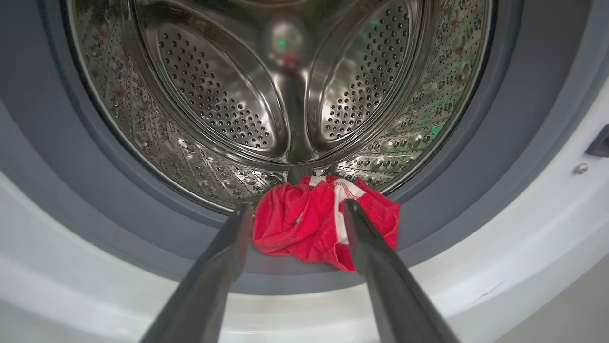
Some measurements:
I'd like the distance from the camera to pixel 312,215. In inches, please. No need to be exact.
~8 in.

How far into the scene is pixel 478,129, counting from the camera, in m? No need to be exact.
~0.16 m.

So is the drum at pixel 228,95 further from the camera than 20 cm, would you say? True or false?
True.

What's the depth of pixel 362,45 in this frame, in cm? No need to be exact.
~37 cm.

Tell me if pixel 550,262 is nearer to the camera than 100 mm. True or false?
False.

